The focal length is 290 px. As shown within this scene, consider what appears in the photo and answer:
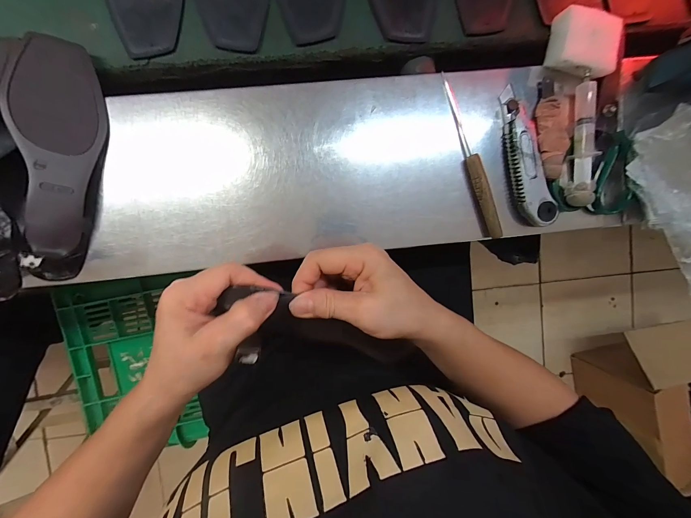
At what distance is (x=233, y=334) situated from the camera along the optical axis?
0.651 ft

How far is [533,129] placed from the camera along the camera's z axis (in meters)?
0.34

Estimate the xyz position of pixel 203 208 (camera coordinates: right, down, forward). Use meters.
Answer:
(-0.160, -0.057, 0.332)

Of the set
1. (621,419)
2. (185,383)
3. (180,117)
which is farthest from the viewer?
(621,419)

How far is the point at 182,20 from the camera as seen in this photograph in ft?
1.10

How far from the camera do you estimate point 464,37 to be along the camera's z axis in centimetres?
35.6

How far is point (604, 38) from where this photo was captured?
0.33 metres

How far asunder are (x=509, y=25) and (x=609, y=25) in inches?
4.03

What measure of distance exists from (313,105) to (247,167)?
0.10m

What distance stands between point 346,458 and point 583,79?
0.46 meters

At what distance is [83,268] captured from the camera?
13.08 inches

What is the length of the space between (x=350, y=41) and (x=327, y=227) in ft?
0.73

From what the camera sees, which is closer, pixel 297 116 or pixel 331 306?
pixel 331 306

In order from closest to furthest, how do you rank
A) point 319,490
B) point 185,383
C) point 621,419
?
point 319,490 → point 185,383 → point 621,419

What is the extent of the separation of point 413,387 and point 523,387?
117 mm

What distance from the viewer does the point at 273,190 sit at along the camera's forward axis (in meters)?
0.34

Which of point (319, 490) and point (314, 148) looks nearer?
point (319, 490)

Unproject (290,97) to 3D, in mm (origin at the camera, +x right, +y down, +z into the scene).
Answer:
(-62, -182, 332)

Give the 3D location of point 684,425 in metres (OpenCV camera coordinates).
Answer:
(1.150, 0.566, 0.997)

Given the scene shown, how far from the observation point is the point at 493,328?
49.45 inches

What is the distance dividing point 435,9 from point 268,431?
0.47 m

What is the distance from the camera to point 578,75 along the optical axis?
1.131 ft

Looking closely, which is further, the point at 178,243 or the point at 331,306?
the point at 178,243
